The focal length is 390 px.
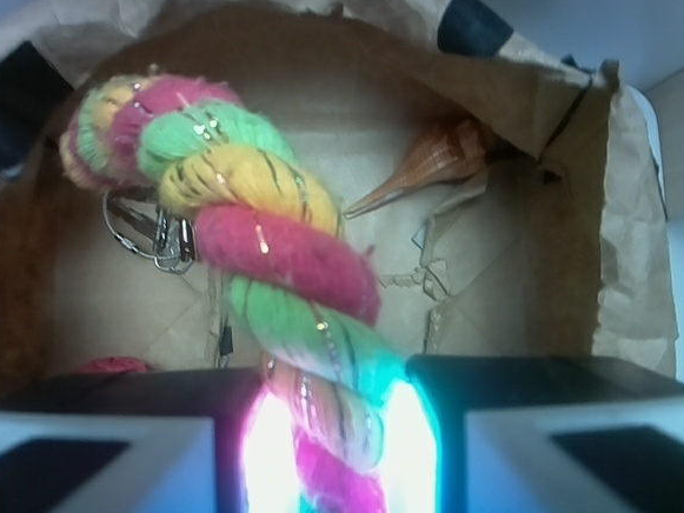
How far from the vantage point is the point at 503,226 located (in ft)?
0.648

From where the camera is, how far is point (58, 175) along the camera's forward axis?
0.602ft

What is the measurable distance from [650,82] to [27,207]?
0.326 metres

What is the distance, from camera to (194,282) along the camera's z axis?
7.52 inches

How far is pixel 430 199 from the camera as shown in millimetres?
196

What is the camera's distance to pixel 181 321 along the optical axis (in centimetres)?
18.9

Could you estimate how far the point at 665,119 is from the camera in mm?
201

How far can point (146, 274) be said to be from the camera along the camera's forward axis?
189 millimetres

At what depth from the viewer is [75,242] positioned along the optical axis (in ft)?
0.611

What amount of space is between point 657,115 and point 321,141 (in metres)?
0.188

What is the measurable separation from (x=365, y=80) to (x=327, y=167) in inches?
1.76

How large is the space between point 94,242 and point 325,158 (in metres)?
0.125

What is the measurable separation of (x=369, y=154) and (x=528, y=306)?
0.110 m

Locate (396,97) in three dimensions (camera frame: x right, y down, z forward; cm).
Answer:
(2.6, -7.7, 18.6)

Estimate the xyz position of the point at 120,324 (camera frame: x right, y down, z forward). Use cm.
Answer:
(-11.1, 3.4, 18.7)

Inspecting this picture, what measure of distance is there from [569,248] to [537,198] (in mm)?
29

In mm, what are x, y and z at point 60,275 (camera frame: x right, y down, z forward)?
(-142, 10, 184)

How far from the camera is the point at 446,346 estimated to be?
0.641 ft
